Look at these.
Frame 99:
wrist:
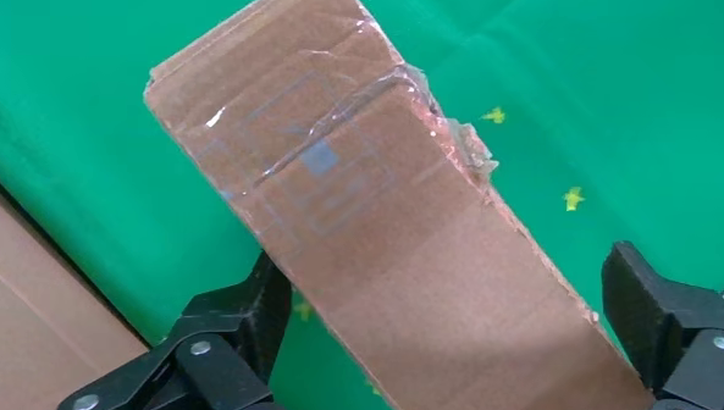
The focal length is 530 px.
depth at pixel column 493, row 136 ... 36.3 cm.
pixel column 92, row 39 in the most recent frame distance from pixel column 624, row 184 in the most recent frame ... 36.3 cm.
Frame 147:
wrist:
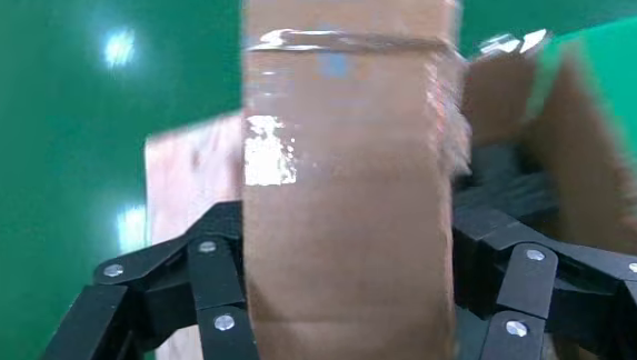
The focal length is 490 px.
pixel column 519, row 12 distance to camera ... 58.1 cm.
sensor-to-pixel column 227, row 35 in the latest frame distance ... 66.3 cm.
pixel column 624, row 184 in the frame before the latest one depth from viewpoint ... 36.7 cm.
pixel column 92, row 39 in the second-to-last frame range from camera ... 34.5 cm.
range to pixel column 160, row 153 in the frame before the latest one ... 34.6 cm.
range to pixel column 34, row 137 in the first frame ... 34.2 cm.
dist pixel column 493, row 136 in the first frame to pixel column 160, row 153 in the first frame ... 21.7 cm.
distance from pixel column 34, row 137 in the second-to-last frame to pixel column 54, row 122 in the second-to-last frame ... 1.4 cm.
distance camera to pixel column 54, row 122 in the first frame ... 34.3 cm.
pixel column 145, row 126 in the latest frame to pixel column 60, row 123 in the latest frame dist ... 14.2 cm.
